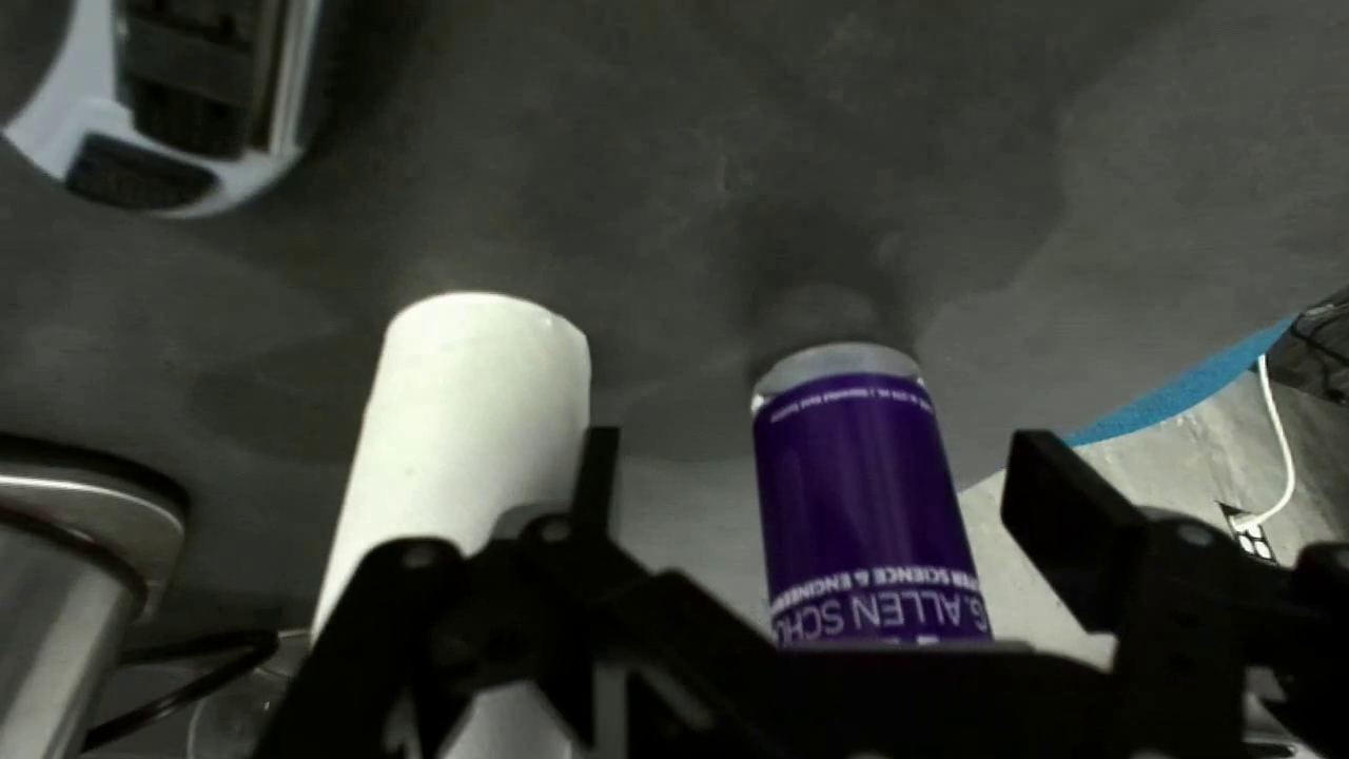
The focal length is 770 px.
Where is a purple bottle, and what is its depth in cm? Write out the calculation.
Position in the image: (866, 495)
Opposite edges: (762, 521), (957, 502)
Apparent span = √((957 − 762)² + (521 − 502)²) = 196 px
Actual span ≈ 4.8 cm
Distance from the camera = focal length × actual span / apparent span = 770 × 4.8 / 196 = 18.9 cm
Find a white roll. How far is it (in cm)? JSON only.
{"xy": [463, 421], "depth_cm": 16.3}
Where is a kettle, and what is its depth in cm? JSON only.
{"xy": [52, 647], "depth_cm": 24.0}
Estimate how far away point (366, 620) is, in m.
0.095
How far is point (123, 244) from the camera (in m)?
0.166
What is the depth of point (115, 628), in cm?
26.6
